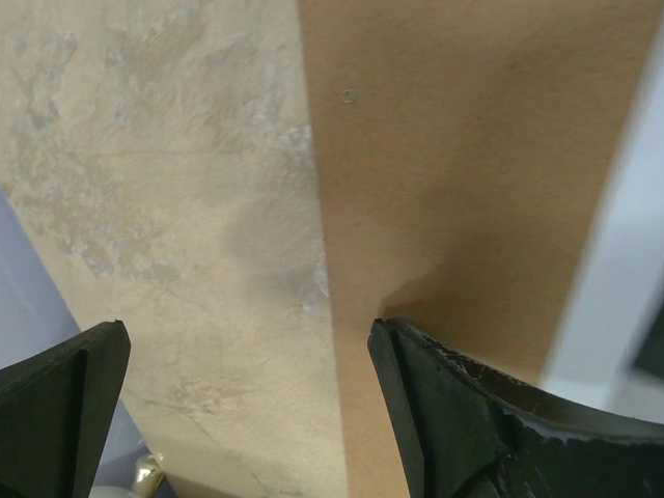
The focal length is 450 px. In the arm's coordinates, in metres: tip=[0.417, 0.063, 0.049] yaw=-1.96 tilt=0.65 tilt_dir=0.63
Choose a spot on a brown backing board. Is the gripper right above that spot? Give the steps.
Brown backing board: pixel (466, 149)
Going straight down, the gripper lands at: (300, 285)
Error right in the picture ≈ 0.049 m
Error up in the picture ≈ 0.062 m
Picture right, in the arm's axes = (cos(yaw), sin(yaw)) = (cos(-1.96), sin(-1.96)) = (-0.379, -0.925)
Picture up, in the arm's axes = (-sin(yaw), cos(yaw)) = (0.925, -0.379)
Move = error right * picture right + error up * picture up = 0.049 * (-0.379, -0.925) + 0.062 * (0.925, -0.379) = (0.039, -0.069) m
New position = tip + move = (0.417, 0.063) + (0.039, -0.069) = (0.456, -0.006) m
Distance to move = sqrt(0.039^2 + (-0.069)^2) = 0.079 m
Lined up (within 0.02 m)? 0.079 >= 0.02, so no
